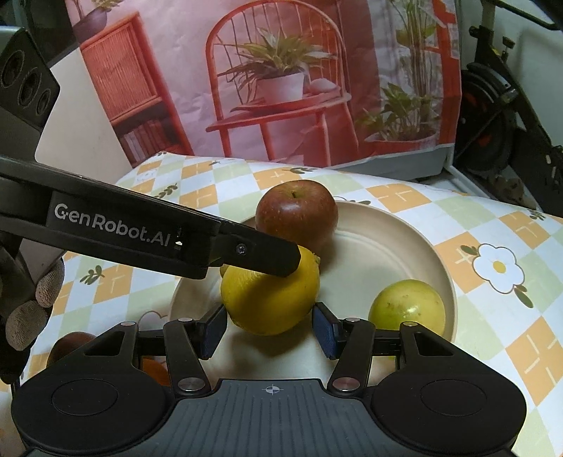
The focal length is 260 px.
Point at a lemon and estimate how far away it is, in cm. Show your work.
Position in the image: (263, 303)
Opposite edges: (226, 308), (319, 281)
Size in the image = sqrt((319 - 226)^2 + (308 - 281)^2) = 97 px
Actual size: about 5.1 cm
Depth = focal length * actual size / size in the image = 260 * 5.1 / 97 = 13.7 cm
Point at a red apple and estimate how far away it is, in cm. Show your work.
Position in the image: (298, 211)
Opposite edges: (262, 196), (336, 226)
Size in the image = sqrt((336 - 262)^2 + (226 - 196)^2) = 80 px
Actual size: about 5.9 cm
Depth = focal length * actual size / size in the image = 260 * 5.9 / 80 = 19.2 cm
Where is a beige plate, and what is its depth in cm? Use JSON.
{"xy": [374, 251], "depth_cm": 19.8}
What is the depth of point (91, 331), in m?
0.213
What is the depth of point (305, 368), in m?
0.151
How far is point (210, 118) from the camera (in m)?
0.703
